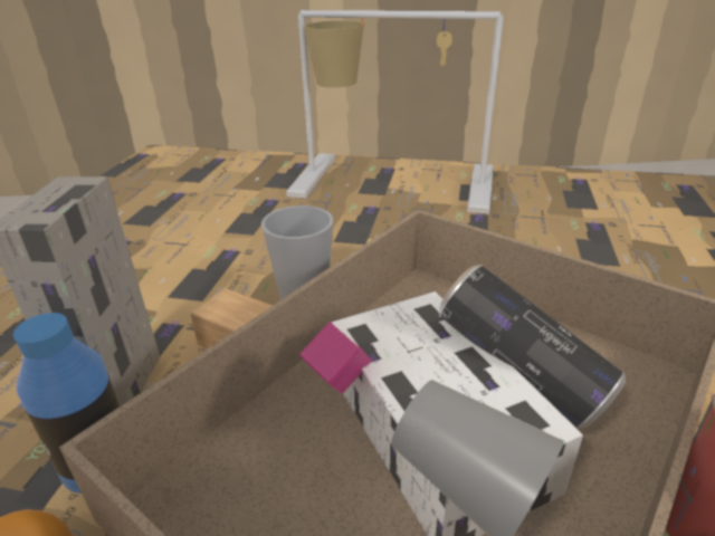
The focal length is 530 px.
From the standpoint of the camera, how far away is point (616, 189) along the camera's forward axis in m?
0.798

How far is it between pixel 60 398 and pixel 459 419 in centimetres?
24.6

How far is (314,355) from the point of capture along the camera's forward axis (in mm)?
375

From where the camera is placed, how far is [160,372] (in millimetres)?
484

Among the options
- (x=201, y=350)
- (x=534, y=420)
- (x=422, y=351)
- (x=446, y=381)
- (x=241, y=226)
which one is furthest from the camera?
(x=241, y=226)

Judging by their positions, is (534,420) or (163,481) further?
(163,481)

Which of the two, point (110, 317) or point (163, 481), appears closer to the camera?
point (163, 481)

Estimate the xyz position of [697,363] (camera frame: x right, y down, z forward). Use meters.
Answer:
(0.294, 0.083, 0.461)

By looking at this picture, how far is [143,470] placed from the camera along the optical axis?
376 mm

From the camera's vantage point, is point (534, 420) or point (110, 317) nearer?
point (534, 420)

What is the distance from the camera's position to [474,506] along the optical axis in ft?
0.895

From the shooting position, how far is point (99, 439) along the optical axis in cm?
33.8

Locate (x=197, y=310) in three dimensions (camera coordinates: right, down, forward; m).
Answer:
(-0.149, 0.040, 0.497)

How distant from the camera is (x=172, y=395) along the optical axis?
375 mm

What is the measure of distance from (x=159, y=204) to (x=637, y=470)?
0.681 m

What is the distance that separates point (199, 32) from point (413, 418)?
262.4cm

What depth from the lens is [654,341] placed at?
47.6 cm

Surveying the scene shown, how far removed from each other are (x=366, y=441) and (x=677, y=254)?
465mm

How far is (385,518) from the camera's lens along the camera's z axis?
1.168ft

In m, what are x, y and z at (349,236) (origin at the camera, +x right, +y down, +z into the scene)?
(-0.011, -0.041, 0.693)

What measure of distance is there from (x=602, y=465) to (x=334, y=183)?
1.872 feet

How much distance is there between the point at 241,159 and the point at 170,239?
291mm

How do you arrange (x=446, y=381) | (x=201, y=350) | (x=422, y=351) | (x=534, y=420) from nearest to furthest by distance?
(x=534, y=420) → (x=446, y=381) → (x=422, y=351) → (x=201, y=350)
